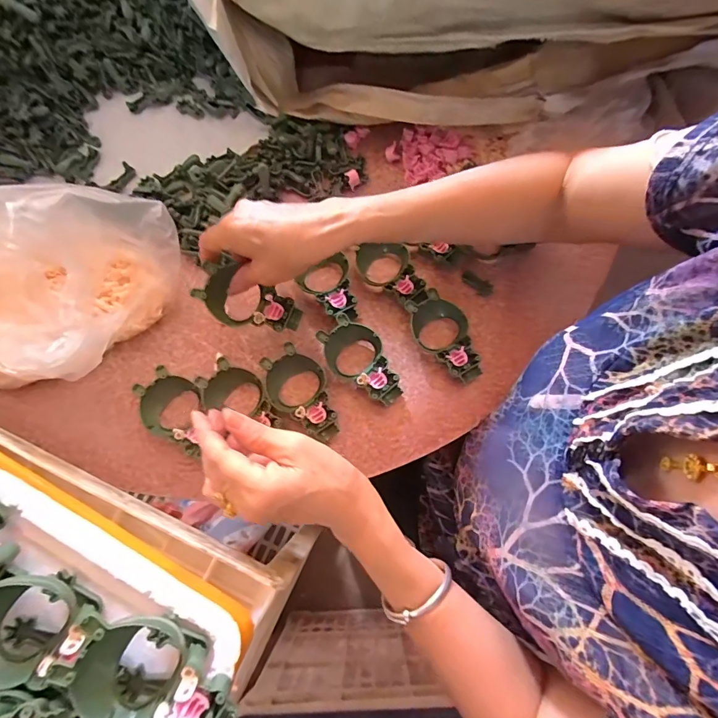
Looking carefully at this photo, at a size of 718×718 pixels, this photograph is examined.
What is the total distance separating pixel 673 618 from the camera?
6.92 inches

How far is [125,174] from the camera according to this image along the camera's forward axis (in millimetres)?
477

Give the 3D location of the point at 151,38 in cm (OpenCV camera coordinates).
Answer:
(-27.3, -42.1, 50.7)

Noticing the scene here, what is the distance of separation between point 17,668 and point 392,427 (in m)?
0.312

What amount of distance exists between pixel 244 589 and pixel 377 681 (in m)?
0.590

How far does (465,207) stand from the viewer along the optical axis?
0.332 metres

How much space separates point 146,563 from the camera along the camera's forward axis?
25.7 centimetres

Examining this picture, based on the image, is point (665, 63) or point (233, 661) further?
point (665, 63)

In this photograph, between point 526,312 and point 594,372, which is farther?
point 526,312

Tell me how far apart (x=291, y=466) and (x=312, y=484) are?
0.020m

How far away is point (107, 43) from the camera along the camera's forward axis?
0.501 metres

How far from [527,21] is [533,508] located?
43.1cm

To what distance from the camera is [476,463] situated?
36.1cm

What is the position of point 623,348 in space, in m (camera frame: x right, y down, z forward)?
(0.166, -0.007, 0.242)

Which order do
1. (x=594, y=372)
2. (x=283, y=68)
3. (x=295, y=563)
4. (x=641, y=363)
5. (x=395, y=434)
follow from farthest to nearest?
(x=283, y=68) → (x=395, y=434) → (x=295, y=563) → (x=594, y=372) → (x=641, y=363)

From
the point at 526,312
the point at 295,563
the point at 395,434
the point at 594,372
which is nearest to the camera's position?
the point at 594,372

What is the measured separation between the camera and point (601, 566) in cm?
20.9

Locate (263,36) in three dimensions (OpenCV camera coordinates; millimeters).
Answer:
(-112, -379, 453)

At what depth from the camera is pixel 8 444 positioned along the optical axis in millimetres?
306

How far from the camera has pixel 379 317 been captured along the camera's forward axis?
43.4cm

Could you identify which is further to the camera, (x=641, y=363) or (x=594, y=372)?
(x=594, y=372)

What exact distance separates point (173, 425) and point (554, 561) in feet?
1.170

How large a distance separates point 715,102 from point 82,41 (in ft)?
2.593
